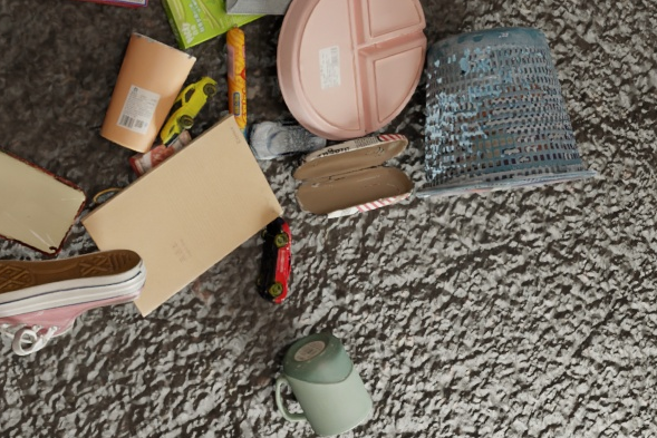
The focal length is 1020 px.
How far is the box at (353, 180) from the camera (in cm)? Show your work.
Endpoints: (296, 200), (408, 175)
Actual span ≈ 14.3 cm
Span in the image = √((408 - 296)² + (200 - 175)²) = 115 px
Distance = focal length × actual span / span in the image = 1020 × 14.3 / 115 = 126.8 cm
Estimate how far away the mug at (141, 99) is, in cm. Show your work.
Endpoints: (165, 44), (121, 146)
Actual span ≈ 12.6 cm
Span in the image = √((165 - 121)² + (146 - 44)²) = 111 px
Distance = focal length × actual span / span in the image = 1020 × 12.6 / 111 = 115.8 cm
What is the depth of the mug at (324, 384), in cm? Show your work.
Endpoints: (296, 339), (342, 433)
Actual span ≈ 13.1 cm
Span in the image = √((342 - 296)² + (433 - 339)²) = 105 px
Distance = focal length × actual span / span in the image = 1020 × 13.1 / 105 = 127.3 cm
